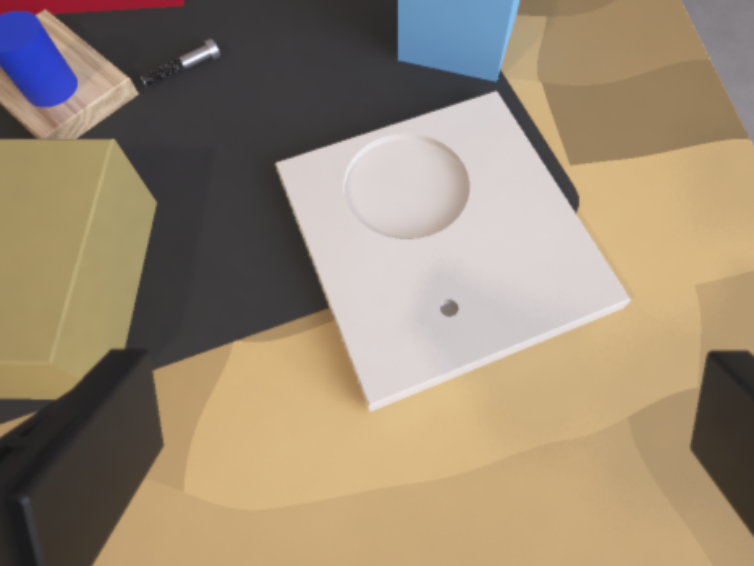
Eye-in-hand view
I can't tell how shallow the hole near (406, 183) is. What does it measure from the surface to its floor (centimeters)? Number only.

0.4

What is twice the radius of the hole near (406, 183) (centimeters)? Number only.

5.2

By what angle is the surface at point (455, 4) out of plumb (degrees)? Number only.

0

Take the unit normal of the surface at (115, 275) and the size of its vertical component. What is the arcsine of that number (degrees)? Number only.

0

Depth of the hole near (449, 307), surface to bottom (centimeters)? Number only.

0.5

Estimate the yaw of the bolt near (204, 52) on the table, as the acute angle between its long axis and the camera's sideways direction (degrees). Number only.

35

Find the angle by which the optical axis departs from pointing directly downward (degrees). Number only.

24

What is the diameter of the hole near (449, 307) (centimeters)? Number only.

0.7

